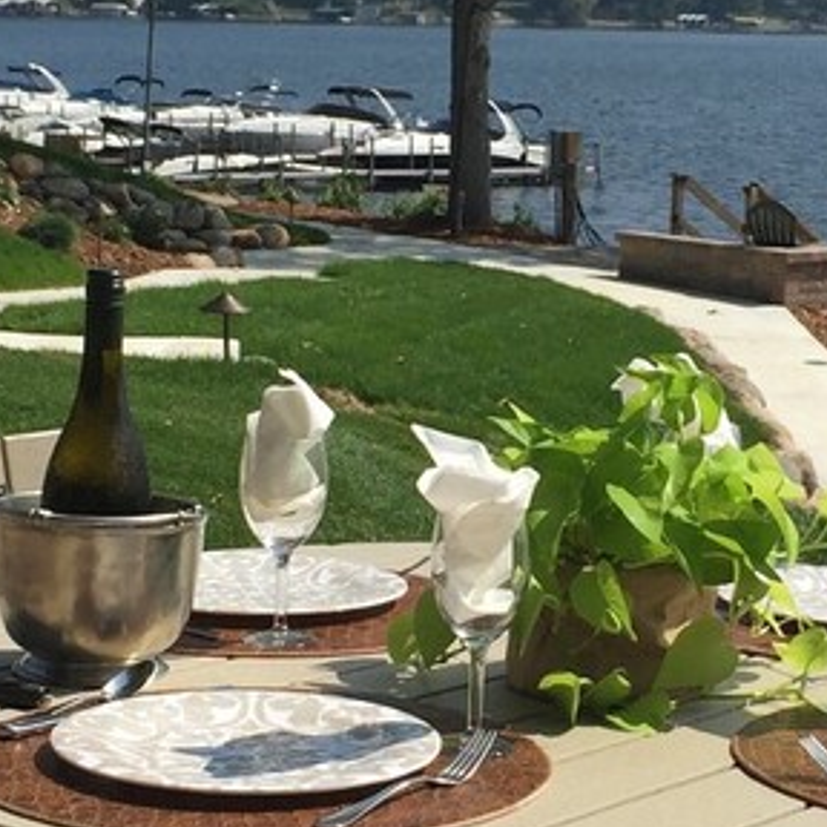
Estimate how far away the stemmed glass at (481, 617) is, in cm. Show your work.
Edge pixels: (477, 505), (469, 733)
Actual size ≈ 22.8 cm
Size in pixels = √((477 − 469)² + (733 − 505)²) = 228 px
Focal length ≈ 2400 px
Depth = focal length × actual size / size in pixels = 2400 × 22.8 / 228 = 240.0 cm
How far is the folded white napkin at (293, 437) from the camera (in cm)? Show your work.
Edge pixels: (293, 370), (272, 501)
Actual size ≈ 16.0 cm
Size in pixels = √((293 − 272)² + (501 − 370)²) = 133 px
Depth = focal length × actual size / size in pixels = 2400 × 16.0 / 133 = 288.7 cm
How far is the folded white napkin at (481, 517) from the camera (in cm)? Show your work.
Edge pixels: (449, 435), (462, 634)
Actual size ≈ 19.8 cm
Size in pixels = √((462 − 449)² + (634 − 435)²) = 199 px
Depth = focal length × actual size / size in pixels = 2400 × 19.8 / 199 = 238.8 cm
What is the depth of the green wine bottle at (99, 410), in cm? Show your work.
Edge pixels: (97, 266), (97, 518)
Actual size ≈ 28.9 cm
Size in pixels = 518 − 266 = 252 px
Depth = focal length × actual size / size in pixels = 2400 × 28.9 / 252 = 275.2 cm
